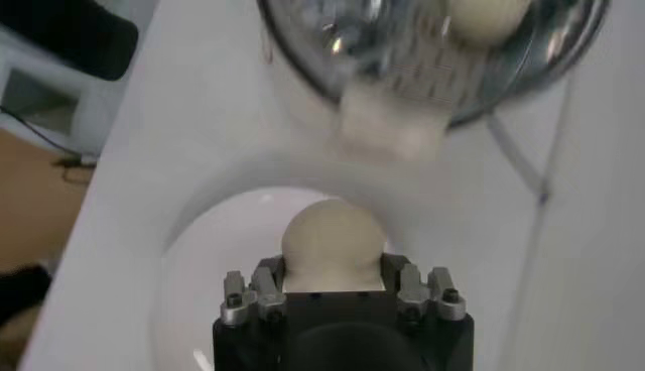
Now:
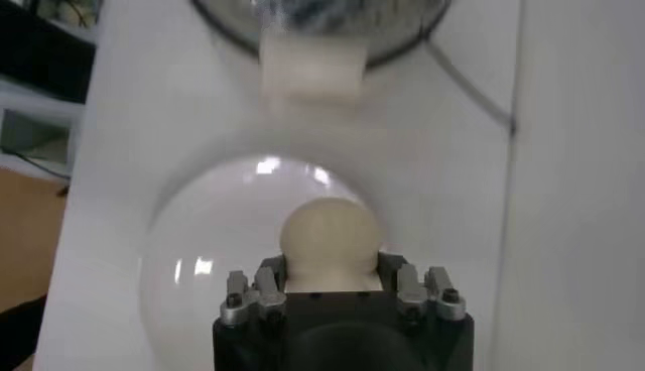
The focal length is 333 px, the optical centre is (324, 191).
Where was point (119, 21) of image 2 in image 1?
[169, 17]
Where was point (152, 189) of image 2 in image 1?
[177, 200]
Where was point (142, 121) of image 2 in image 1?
[177, 127]
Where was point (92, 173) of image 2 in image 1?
[115, 174]
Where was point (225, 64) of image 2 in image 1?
[272, 81]
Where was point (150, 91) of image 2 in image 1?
[191, 96]
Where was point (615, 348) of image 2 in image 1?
out of view
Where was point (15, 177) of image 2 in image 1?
[7, 137]
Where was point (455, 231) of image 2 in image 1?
[473, 288]
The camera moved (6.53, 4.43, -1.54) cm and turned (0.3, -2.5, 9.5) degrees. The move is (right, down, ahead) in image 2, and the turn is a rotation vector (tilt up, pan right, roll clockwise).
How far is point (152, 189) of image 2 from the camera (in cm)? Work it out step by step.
In image 1: (177, 200)
Lens distortion: small
With the camera's turn undone = (177, 200) rotated by (-0.3, 2.5, -9.5) degrees = (197, 224)
Shift in x = 197 - 152 = 45 px
Pixels from centre = 197 - 324 = -127 px
Depth = (focal length * move right - pixels from centre * move ahead) / shift = (333 * 6.53 - (-127) * (-1.54)) / 45 = (2174.49 - 195.58) / 45 = 1978.91 / 45 = 44.0 cm
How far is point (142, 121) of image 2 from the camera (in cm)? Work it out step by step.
In image 1: (177, 127)
Lens distortion: small
With the camera's turn undone = (177, 127) rotated by (-0.3, 2.5, -9.5) degrees = (186, 153)
Shift in x = 186 - 142 = 44 px
Pixels from centre = 186 - 324 = -138 px
Depth = (focal length * move right - pixels from centre * move ahead) / shift = (333 * 6.53 - (-138) * (-1.54)) / 44 = (2174.49 - 212.52) / 44 = 1961.97 / 44 = 44.6 cm
